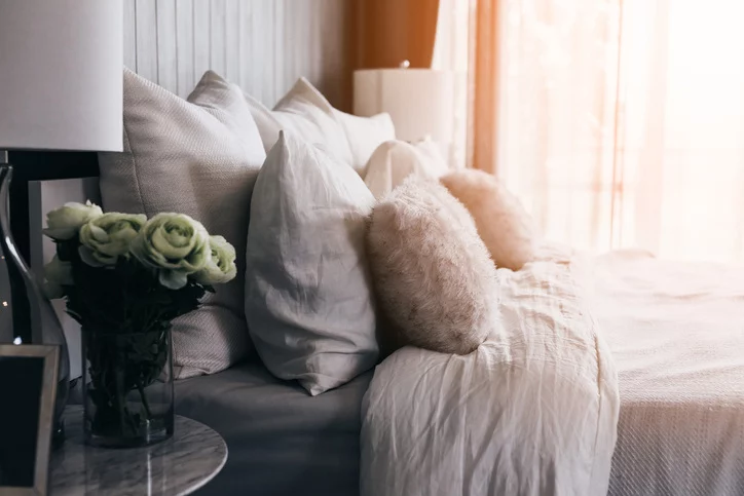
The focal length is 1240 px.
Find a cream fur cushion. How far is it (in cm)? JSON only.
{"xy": [432, 268], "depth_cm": 204.8}
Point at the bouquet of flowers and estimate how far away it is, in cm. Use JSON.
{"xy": [129, 300], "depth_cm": 173.6}
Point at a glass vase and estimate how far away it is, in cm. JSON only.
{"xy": [127, 387], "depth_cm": 175.5}
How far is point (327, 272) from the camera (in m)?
2.045
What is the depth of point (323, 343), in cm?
203.6
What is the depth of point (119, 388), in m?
1.749
